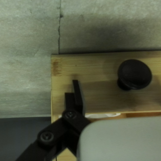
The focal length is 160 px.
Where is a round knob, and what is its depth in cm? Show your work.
Location: (134, 74)
Edges: (117, 74), (152, 74)
Size in pixels = 152 - 117 = 35 px
True size ≈ 3.2 cm
Distance = focal length * true size / size in pixels = 160 * 3.2 / 35 = 14.6 cm
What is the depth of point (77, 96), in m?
0.121
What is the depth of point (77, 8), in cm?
12.4
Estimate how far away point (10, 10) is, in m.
0.124
